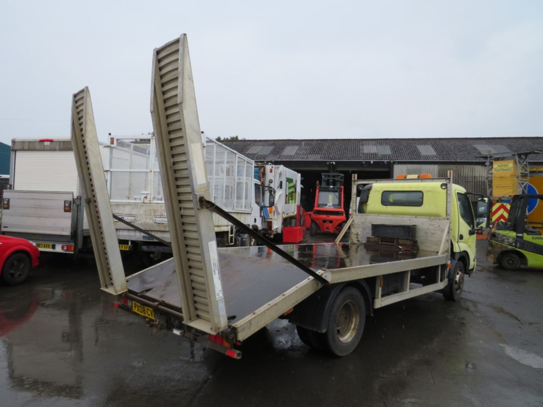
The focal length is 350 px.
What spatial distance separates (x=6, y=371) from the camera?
3.65 m

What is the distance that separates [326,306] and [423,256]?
2564mm

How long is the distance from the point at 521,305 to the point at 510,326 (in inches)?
62.6

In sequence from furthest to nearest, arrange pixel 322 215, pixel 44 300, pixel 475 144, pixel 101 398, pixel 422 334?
pixel 475 144, pixel 322 215, pixel 44 300, pixel 422 334, pixel 101 398

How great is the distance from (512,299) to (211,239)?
694 cm

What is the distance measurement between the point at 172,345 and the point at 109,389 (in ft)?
3.53

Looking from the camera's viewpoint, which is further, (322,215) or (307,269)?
(322,215)

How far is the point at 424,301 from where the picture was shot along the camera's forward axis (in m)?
6.64

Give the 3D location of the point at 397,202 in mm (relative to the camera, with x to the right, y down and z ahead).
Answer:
(2398, -19, 6727)

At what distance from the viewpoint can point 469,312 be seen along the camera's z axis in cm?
601

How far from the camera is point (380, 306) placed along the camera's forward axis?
451 cm

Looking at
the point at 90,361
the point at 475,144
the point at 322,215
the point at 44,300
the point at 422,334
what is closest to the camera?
the point at 90,361

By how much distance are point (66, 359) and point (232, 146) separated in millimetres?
28924

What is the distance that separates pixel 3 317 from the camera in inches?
204

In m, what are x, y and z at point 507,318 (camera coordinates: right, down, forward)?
(3.86, 1.88, 5.77)

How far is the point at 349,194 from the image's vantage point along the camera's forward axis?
32.0 meters

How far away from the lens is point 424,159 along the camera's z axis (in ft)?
82.4

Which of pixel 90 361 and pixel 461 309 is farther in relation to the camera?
pixel 461 309

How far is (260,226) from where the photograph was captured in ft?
38.8

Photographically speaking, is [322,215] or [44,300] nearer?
[44,300]

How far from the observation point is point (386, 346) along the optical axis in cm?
449

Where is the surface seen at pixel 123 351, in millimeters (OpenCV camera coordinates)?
(-1742, 1746, 4160)

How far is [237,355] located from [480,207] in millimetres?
18197
